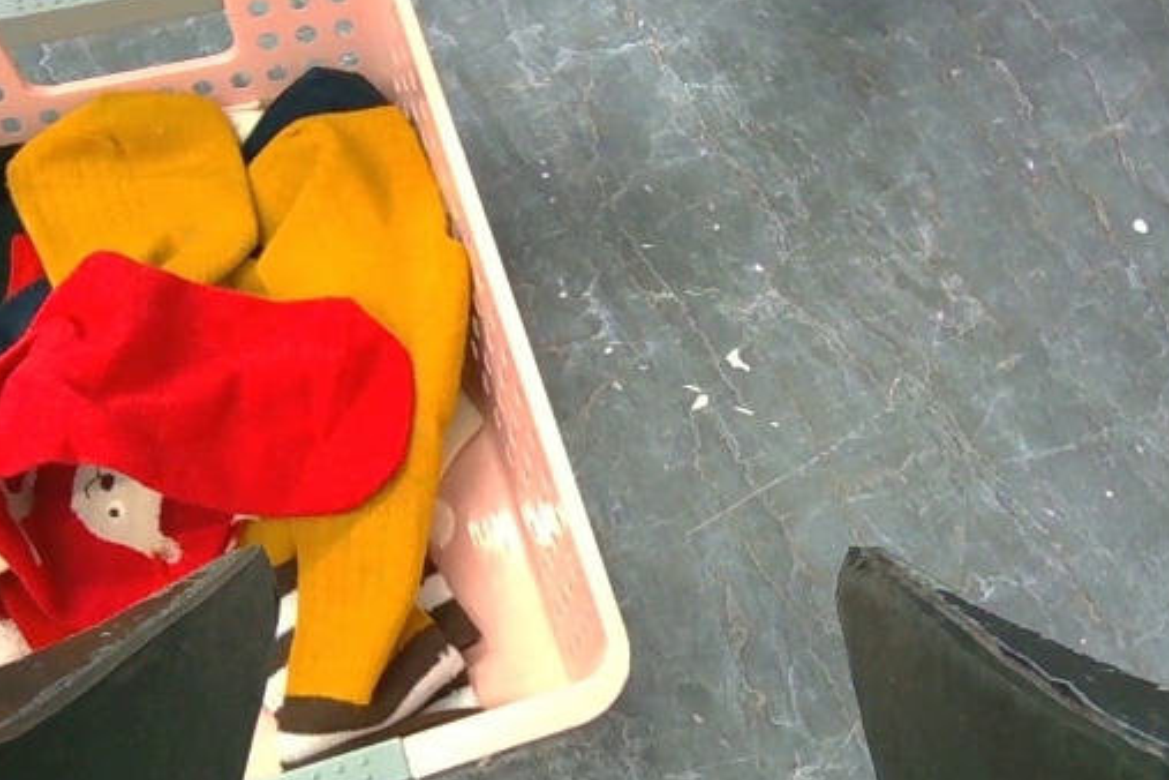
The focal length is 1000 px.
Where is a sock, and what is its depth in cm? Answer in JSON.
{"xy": [127, 181], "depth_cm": 37.2}
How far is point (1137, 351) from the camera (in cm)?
41.9
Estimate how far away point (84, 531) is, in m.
0.308
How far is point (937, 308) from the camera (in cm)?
42.1
